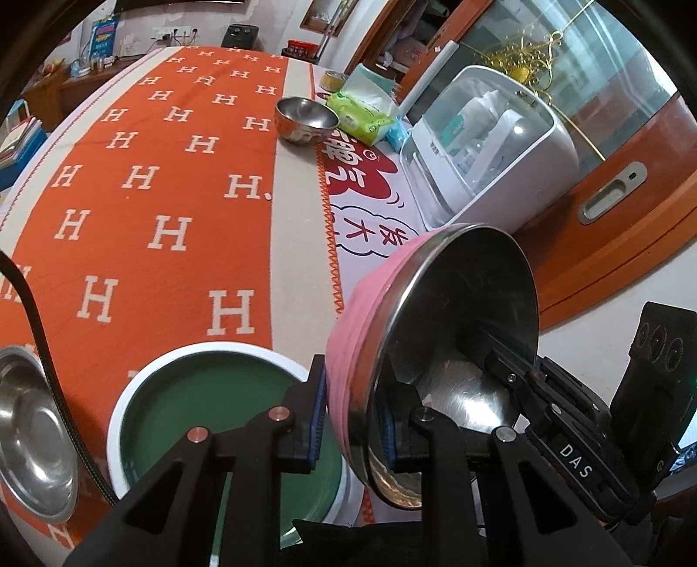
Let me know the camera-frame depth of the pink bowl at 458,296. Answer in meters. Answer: 0.141
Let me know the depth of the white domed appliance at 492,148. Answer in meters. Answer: 0.296
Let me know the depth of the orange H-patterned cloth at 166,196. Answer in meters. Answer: 0.255
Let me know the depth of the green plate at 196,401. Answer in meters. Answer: 0.167
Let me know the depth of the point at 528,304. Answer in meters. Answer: 0.123
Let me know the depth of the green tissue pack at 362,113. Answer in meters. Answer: 0.443
